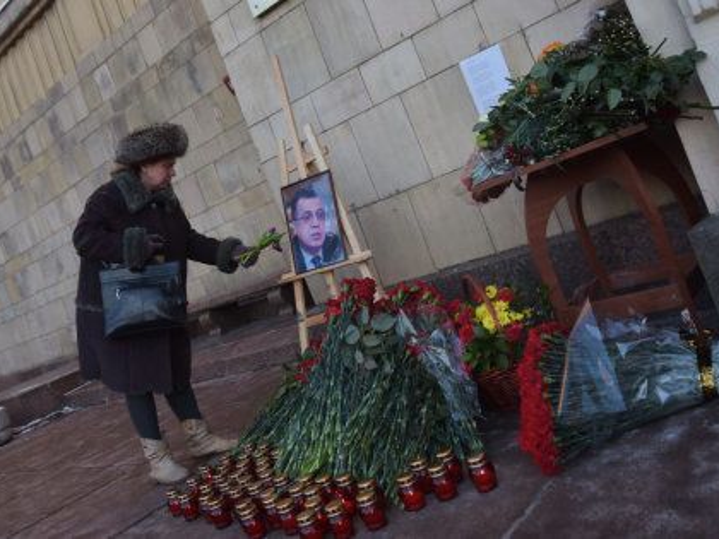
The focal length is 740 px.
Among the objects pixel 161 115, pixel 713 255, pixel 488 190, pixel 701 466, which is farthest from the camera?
pixel 161 115

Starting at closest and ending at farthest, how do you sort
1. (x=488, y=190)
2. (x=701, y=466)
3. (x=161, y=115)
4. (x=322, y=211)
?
(x=701, y=466)
(x=488, y=190)
(x=322, y=211)
(x=161, y=115)

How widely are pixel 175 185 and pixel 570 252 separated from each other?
4.82 m

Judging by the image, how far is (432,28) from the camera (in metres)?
4.02

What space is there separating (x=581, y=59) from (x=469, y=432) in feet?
4.65

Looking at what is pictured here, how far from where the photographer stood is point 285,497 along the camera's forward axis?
2563 millimetres

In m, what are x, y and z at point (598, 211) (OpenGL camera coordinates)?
(1.19, 0.29, -3.79)

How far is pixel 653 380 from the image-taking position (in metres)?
2.50

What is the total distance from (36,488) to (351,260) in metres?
2.56

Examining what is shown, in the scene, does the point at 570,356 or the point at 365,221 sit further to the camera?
the point at 365,221

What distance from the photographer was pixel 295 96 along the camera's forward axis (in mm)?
4741

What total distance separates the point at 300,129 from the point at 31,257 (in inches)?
254

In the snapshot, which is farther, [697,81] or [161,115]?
[161,115]

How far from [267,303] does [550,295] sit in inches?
172

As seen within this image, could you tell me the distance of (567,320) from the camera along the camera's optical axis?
10.3ft

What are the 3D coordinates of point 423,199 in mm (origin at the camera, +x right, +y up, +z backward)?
(371, 409, -4368)

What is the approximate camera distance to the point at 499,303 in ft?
10.2

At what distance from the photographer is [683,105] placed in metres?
2.68

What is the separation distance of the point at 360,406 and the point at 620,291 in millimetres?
1501

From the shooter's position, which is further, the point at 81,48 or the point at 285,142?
the point at 81,48

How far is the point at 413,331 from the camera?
281 centimetres

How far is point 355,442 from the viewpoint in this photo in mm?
2662

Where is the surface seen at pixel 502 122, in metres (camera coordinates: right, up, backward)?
(0.58, 0.60, -3.07)
